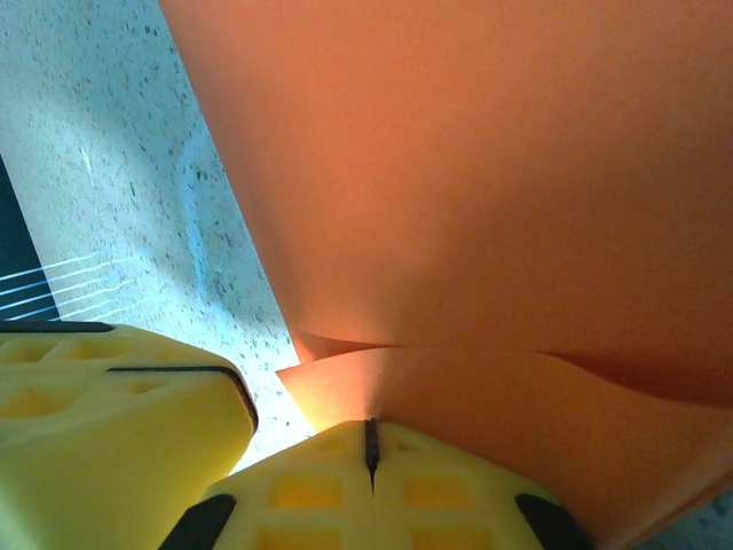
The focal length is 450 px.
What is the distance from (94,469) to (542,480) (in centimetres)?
6.4

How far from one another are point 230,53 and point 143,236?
0.353 ft

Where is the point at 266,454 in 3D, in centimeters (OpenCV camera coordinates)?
(-3.5, 5.9, 15.2)

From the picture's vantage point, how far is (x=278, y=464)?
0.071 metres

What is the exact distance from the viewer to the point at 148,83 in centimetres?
12.3

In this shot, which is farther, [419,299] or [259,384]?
[259,384]

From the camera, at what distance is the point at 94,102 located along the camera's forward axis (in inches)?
6.50

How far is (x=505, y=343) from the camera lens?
63 millimetres

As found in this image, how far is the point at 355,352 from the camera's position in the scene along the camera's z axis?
89 mm

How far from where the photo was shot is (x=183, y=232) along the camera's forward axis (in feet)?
0.460

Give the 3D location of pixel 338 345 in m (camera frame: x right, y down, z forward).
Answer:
(-0.006, 0.014, 0.094)

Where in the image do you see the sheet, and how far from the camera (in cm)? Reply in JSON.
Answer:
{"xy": [481, 194], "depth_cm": 5.8}

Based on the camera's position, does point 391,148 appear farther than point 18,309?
No

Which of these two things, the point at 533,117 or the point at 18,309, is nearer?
the point at 533,117

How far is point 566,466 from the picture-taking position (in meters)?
0.061

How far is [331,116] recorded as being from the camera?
0.238 ft

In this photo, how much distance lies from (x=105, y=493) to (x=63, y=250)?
1.122 feet

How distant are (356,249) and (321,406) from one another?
0.150 ft
